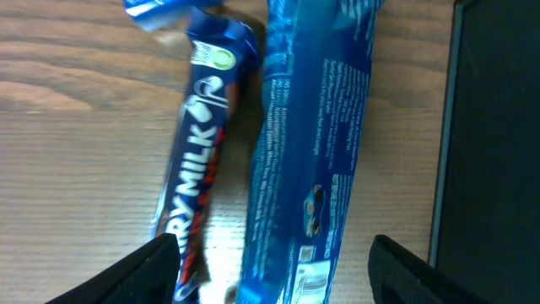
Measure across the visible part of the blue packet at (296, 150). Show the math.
Real span ≈ 4.3 cm
Opposite edges: (256, 146), (356, 157)
Apparent span = √((356 - 256)² + (157 - 146)²) = 101 px
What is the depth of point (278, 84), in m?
0.11
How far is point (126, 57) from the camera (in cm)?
14.4
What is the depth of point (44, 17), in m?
0.14
